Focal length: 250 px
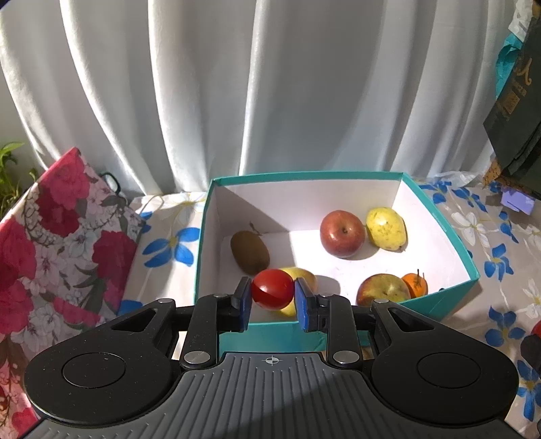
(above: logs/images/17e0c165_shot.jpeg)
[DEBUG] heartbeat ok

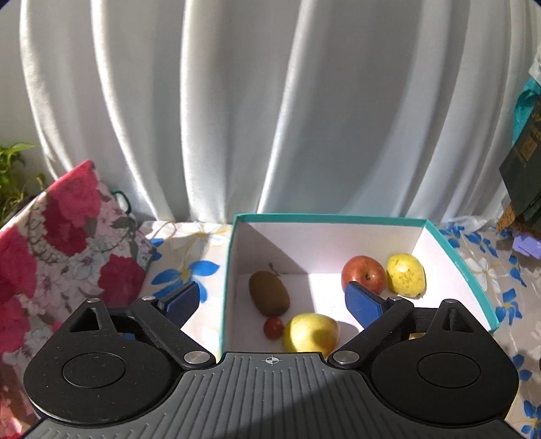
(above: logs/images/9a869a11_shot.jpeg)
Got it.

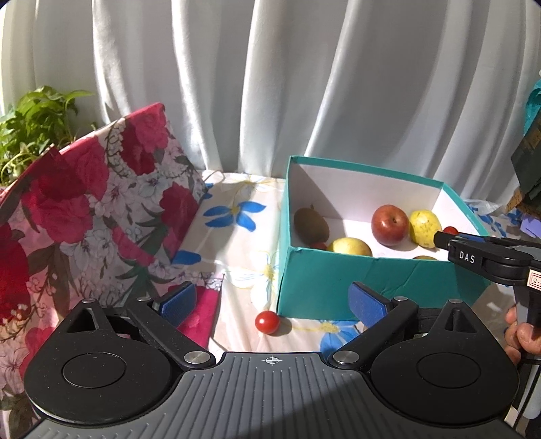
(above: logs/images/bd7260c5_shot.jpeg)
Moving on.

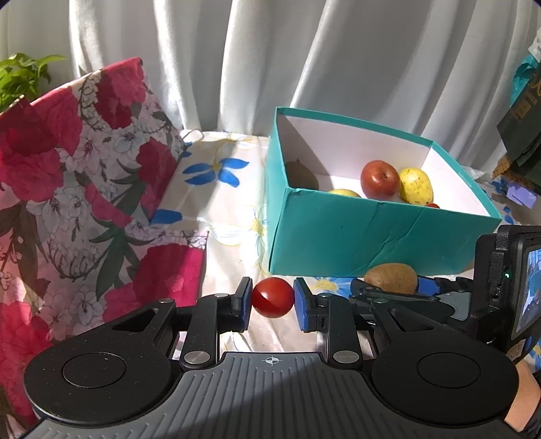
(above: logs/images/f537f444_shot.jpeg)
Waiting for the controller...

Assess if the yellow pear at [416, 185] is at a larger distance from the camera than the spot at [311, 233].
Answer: Yep
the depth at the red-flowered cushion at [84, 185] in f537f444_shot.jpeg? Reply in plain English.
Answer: Judging by eye, the red-flowered cushion at [84, 185] in f537f444_shot.jpeg is 20.8 cm from the camera.
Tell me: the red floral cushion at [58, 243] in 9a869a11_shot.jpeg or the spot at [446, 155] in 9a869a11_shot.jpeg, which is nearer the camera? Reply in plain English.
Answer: Of the two, the red floral cushion at [58, 243] in 9a869a11_shot.jpeg and the spot at [446, 155] in 9a869a11_shot.jpeg, the one nearest the camera is the red floral cushion at [58, 243] in 9a869a11_shot.jpeg.
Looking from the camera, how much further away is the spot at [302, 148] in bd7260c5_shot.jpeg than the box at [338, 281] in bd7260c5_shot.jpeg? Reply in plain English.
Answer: Along the optical axis, the spot at [302, 148] in bd7260c5_shot.jpeg is offset behind the box at [338, 281] in bd7260c5_shot.jpeg by 26.3 cm.
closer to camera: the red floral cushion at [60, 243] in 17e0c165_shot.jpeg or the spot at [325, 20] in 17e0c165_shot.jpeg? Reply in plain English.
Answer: Of the red floral cushion at [60, 243] in 17e0c165_shot.jpeg and the spot at [325, 20] in 17e0c165_shot.jpeg, nearest the camera position is the red floral cushion at [60, 243] in 17e0c165_shot.jpeg.
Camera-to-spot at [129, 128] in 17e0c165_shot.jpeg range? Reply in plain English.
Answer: The distance from the camera to the spot at [129, 128] in 17e0c165_shot.jpeg is 37.5 cm.
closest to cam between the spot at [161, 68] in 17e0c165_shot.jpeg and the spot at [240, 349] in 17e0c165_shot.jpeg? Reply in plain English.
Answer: Depth-wise, of the spot at [161, 68] in 17e0c165_shot.jpeg and the spot at [240, 349] in 17e0c165_shot.jpeg, the nearer is the spot at [240, 349] in 17e0c165_shot.jpeg.
